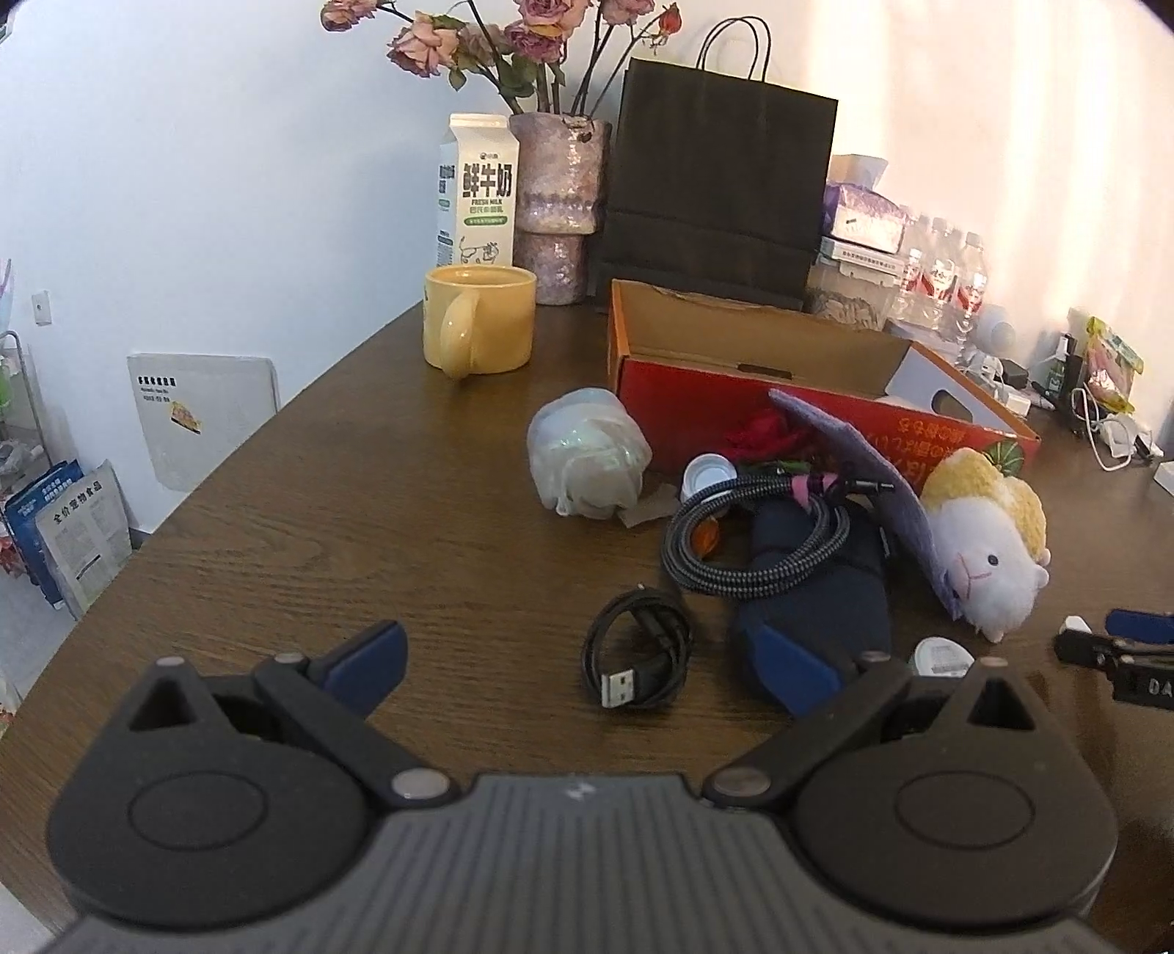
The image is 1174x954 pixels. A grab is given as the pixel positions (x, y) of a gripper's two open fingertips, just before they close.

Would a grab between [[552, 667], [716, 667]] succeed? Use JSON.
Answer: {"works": true}

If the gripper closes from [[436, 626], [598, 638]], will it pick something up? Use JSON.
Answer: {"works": false, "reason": "finger_hits_object"}

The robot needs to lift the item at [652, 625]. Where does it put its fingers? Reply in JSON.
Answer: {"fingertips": [[560, 639], [711, 678]]}

